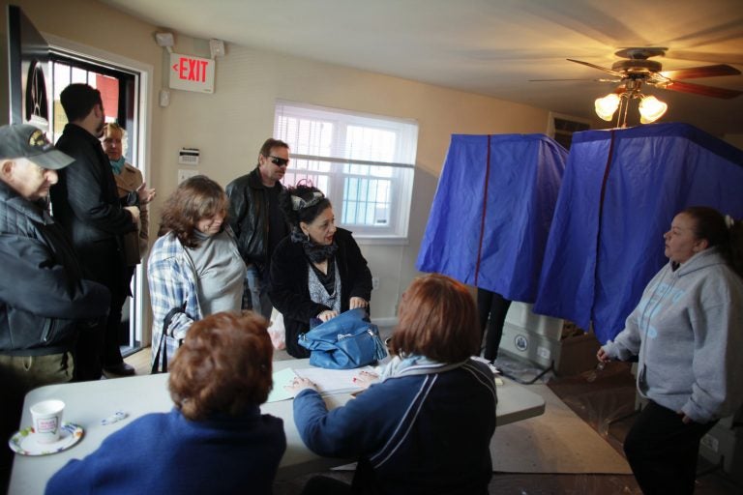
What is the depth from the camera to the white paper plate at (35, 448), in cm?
108.7
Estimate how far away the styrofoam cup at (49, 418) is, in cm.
108.6
